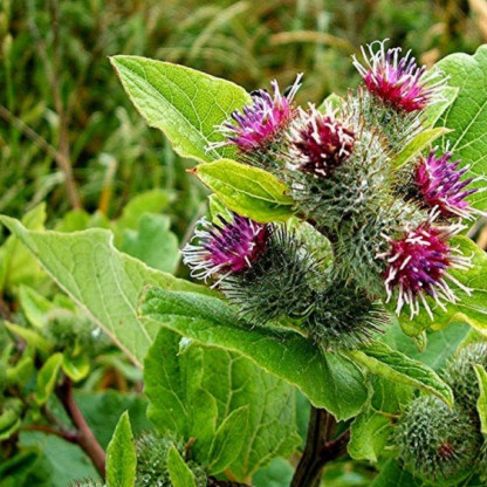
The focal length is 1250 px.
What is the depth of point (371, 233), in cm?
33.5
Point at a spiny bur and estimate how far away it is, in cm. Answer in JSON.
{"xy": [437, 439], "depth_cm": 37.6}
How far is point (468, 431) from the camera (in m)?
0.386
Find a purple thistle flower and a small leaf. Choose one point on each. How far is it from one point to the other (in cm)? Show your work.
Purple thistle flower: at (423, 268), depth ≈ 32.8 cm
Small leaf: at (263, 349), depth ≈ 34.4 cm
Difference across the image ≈ 4.8 cm
Depth difference = 34.4 − 32.8 = 1.6 cm
Total distance = √(difference across the image² + depth difference²) = √(4.8² + 1.6²) = 5.1 cm
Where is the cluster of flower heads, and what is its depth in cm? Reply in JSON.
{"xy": [350, 194], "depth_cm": 33.3}
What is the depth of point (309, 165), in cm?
33.1
